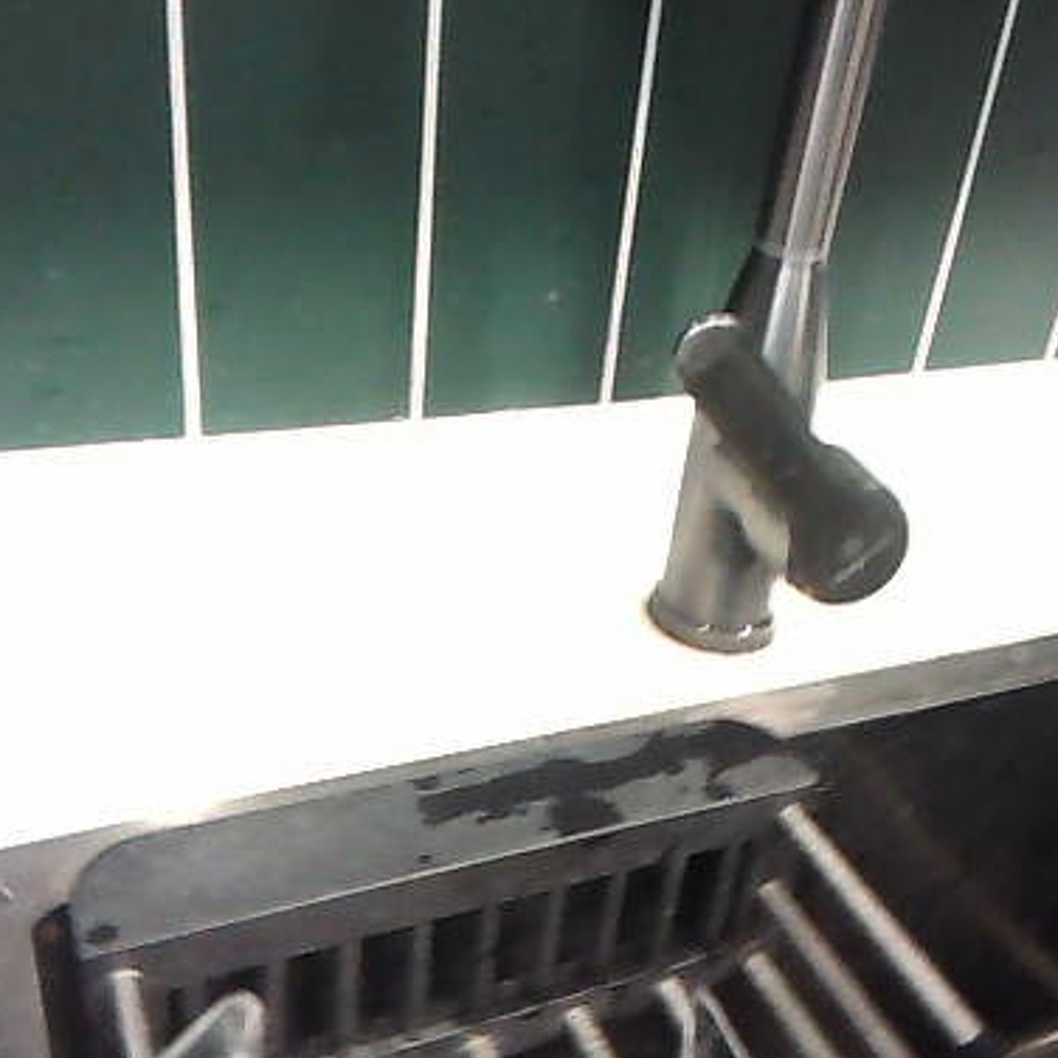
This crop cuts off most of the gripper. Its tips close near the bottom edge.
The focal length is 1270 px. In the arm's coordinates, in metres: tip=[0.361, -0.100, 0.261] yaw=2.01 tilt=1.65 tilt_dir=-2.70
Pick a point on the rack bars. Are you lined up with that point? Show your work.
Rack bars: pixel (882, 927)
Spot straight below the gripper: below the image
Gap right in the image ≈ 0.096 m
Gap up in the image ≈ 0.205 m
Image right, in the arm's axes = (cos(yaw), sin(yaw)) = (cos(2.01), sin(2.01)) = (-0.425, 0.905)
Image up, in the arm's axes = (-sin(yaw), cos(yaw)) = (-0.905, -0.425)
Move = gap right * image right + gap up * image up = 0.096 * (-0.425, 0.905) + 0.205 * (-0.905, -0.425) = (-0.226, 0.000) m
Goal = tip + move = (0.361, -0.100) + (-0.226, 0.000) = (0.135, -0.100) m
Distance to move = sqrt((-0.226)^2 + 0.000^2) = 0.226 m
Lined up (within 0.02 m)? 0.226 >= 0.02, so no
